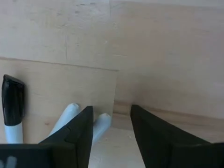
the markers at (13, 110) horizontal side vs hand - left
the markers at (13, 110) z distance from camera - 11 cm
